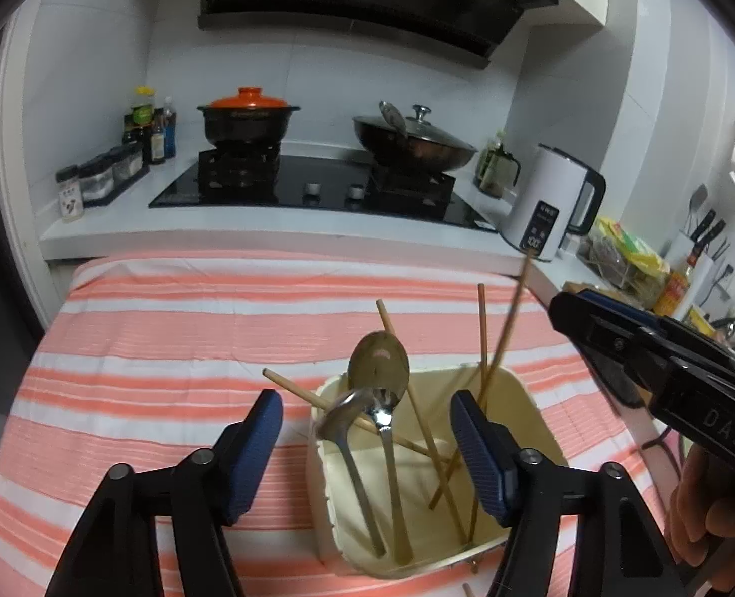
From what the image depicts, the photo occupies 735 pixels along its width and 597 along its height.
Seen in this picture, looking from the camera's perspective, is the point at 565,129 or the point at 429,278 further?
the point at 565,129

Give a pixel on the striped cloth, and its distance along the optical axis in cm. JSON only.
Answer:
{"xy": [166, 344], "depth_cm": 31.3}

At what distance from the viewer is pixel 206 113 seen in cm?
53.0

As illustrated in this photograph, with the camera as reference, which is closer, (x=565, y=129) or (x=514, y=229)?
(x=514, y=229)

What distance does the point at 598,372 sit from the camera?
0.396 m

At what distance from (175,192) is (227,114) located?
0.196 m

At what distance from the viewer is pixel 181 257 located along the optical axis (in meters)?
0.411

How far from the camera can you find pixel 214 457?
73 mm

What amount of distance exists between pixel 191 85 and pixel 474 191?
3.260 feet

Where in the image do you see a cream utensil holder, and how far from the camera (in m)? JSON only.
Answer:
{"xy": [518, 392], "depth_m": 0.212}

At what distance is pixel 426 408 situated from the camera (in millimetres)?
224

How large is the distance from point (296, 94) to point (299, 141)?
16.5 centimetres

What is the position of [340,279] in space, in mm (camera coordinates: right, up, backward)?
(-42, 29, -473)

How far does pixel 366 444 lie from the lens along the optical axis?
0.876 feet

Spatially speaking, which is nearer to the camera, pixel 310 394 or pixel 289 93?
pixel 310 394

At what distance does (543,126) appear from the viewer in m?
0.763

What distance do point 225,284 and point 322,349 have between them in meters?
0.179

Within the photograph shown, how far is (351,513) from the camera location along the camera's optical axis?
0.720 feet

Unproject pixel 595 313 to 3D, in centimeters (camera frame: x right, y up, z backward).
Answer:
(9.8, -0.5, -10.7)
